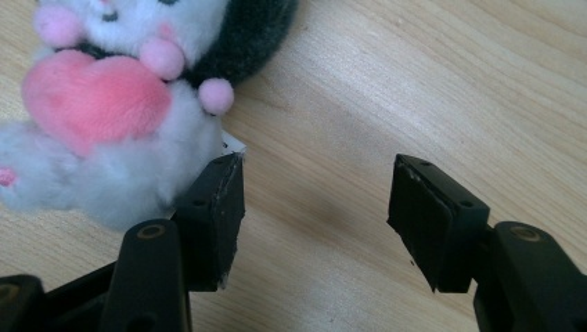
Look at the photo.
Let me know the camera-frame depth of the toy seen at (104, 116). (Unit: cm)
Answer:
7 centimeters
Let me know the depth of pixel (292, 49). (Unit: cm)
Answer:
12 centimeters
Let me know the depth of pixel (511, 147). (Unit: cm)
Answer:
14 centimeters
